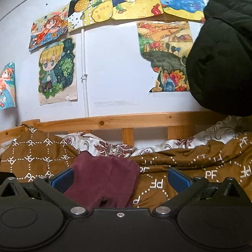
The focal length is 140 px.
1. How much distance separates the camera from the black jacket at pixel [231, 57]? Round it. Reply in plain English.
The image puts the black jacket at pixel [231, 57] at a depth of 24 cm.
2. Work out how far the garment at pixel [104, 178] is from the camera's viewpoint. Round it. Reply in plain English.
Measured from the camera, the garment at pixel [104, 178] is 35 cm away.
3. how far apart the spot at pixel [202, 160] and the garment at pixel [104, 178]
Round it. Reply in plain English.
The direct distance between the spot at pixel [202, 160] and the garment at pixel [104, 178] works out to 26 cm.
4. Distance from camera: which is greater, the spot at pixel [8, 77] or the spot at pixel [200, 58]? Reply in plain English.
Between the spot at pixel [200, 58] and the spot at pixel [8, 77], the one that lies farther from the camera is the spot at pixel [8, 77].
5. Please report the distance between the lens and the spot at pixel [71, 158]. Round it. Reply in plain English.
The spot at pixel [71, 158] sits 49 cm from the camera.
6. What's nearer the camera in this picture, the spot at pixel [202, 160] or the spot at pixel [150, 96]? Reply in plain English.
Between the spot at pixel [150, 96] and the spot at pixel [202, 160], the nearer to the camera turns out to be the spot at pixel [202, 160].
7. What distance separates the spot at pixel [162, 119] from the camera? Round it. Reply in plain English.
The range from the camera to the spot at pixel [162, 119] is 56 cm.
